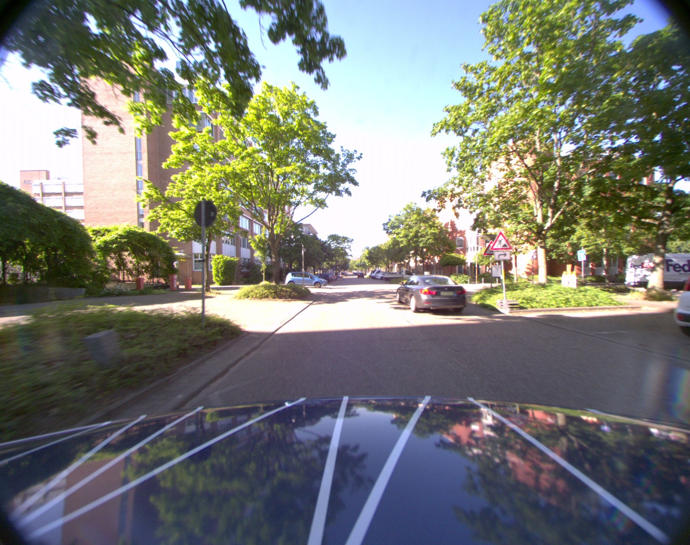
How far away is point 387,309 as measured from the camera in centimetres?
1062

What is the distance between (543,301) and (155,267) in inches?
1196

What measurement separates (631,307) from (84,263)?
28042 millimetres

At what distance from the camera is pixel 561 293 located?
32.8 ft

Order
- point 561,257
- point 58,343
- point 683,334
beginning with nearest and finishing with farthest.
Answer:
point 58,343 → point 683,334 → point 561,257

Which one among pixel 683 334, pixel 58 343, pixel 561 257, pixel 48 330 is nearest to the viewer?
pixel 58 343

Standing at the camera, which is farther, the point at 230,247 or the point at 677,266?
the point at 230,247

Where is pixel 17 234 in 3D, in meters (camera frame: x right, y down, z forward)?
(-16.64, -2.07, 12.28)

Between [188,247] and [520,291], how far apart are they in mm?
33079

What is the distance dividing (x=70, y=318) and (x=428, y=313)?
871 cm

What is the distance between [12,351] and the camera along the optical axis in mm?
3931

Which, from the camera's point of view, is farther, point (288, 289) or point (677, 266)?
point (677, 266)

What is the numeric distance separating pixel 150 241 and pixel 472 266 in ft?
146

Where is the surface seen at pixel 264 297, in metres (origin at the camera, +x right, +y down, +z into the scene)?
(-4.40, 1.19, 13.08)

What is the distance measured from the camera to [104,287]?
16952mm

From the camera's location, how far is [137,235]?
1942cm

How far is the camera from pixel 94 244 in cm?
1690

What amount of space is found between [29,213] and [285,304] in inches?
558

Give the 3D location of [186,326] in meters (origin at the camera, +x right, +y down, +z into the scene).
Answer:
(-3.50, 1.13, 5.30)

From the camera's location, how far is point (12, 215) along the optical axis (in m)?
12.1

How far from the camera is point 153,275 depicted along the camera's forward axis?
24075 millimetres

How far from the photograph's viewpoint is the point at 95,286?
16607mm

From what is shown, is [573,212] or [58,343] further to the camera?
[573,212]
